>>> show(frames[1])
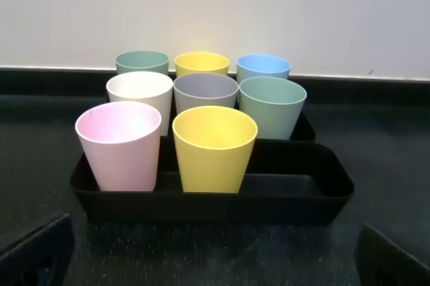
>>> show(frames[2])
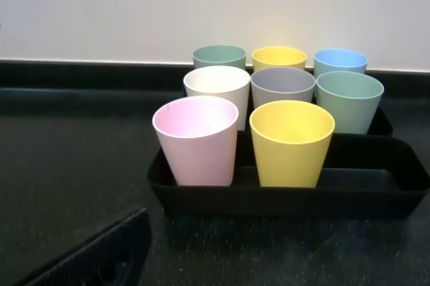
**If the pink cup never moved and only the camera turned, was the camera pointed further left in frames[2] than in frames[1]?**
yes

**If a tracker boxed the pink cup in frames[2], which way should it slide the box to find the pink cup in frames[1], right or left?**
left

